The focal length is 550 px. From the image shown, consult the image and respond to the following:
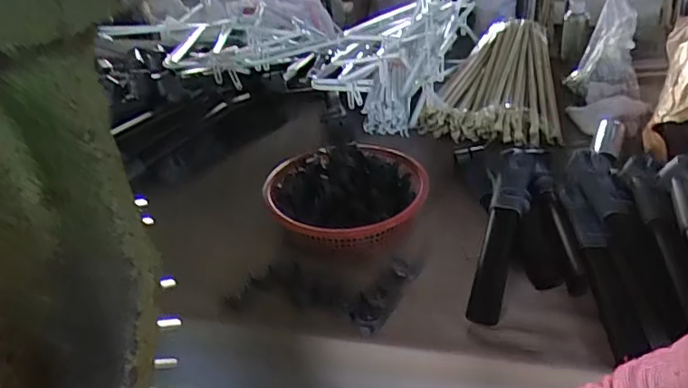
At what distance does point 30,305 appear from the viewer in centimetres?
18.5

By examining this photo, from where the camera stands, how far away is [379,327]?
32.79 inches

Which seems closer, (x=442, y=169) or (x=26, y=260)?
(x=26, y=260)

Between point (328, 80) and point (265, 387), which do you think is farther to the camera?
point (328, 80)

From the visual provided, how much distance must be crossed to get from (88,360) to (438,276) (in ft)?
2.560

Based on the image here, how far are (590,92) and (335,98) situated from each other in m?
0.679

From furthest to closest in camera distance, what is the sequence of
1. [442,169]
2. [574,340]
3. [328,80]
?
[328,80], [442,169], [574,340]

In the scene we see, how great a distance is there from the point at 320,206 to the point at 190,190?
374 mm

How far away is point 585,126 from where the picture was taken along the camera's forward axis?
137.5 centimetres

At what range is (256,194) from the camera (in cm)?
130.1

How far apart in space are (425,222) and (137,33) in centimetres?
184.6

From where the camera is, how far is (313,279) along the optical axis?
940mm

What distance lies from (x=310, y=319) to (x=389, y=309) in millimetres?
127

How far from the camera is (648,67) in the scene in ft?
5.017

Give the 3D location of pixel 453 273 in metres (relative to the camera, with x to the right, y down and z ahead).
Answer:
(0.188, 0.135, 0.934)

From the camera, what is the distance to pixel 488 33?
6.352 feet

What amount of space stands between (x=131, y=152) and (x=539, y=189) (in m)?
0.843

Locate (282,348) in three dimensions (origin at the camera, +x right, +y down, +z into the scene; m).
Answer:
(-0.098, 0.246, 0.874)

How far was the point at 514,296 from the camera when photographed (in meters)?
0.868

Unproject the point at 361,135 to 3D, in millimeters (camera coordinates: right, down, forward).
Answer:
(46, -152, 1424)

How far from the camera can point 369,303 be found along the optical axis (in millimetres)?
885

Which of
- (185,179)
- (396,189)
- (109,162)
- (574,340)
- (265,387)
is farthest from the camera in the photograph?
(185,179)

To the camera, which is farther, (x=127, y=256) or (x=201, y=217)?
(x=201, y=217)
